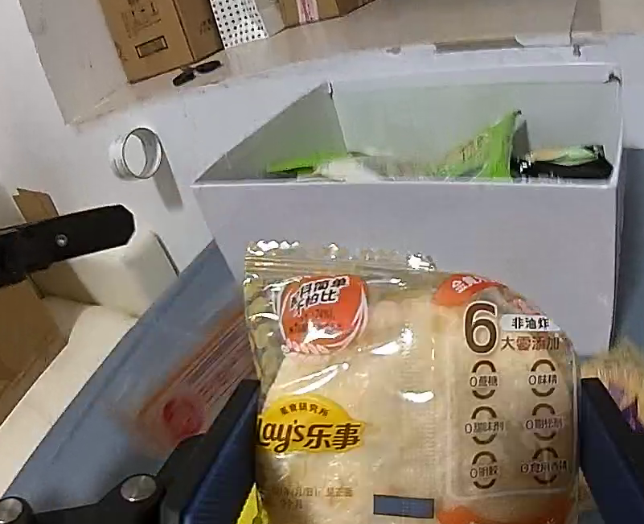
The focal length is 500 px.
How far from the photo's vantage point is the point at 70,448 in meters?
0.346

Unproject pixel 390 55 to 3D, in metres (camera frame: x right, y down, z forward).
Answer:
(0.068, -0.223, 0.499)

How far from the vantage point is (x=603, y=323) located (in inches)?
9.76

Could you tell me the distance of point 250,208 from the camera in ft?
1.089

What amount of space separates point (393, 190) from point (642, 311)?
0.602 ft

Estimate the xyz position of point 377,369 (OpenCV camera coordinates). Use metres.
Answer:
(0.011, 0.022, 0.100)

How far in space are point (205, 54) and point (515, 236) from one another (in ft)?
2.713

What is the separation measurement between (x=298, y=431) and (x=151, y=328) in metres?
0.377

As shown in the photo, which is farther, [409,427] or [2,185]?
[2,185]

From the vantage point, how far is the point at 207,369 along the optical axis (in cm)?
37.2

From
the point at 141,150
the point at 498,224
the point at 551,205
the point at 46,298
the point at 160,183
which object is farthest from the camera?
the point at 46,298

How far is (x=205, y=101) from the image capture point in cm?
66.9

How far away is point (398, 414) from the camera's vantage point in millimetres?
96

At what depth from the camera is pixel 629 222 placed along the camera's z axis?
0.343m

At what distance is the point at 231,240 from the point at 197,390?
115mm

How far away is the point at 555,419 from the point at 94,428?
36.9 centimetres

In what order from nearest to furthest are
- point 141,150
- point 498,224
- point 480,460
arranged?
point 480,460 → point 498,224 → point 141,150

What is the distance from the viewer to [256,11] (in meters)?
0.835

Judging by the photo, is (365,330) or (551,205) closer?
(365,330)

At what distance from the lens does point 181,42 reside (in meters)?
0.858

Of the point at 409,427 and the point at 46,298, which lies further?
the point at 46,298

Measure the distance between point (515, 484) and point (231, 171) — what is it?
0.342 m

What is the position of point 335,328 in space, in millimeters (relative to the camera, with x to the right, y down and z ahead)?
(3, 14, 104)
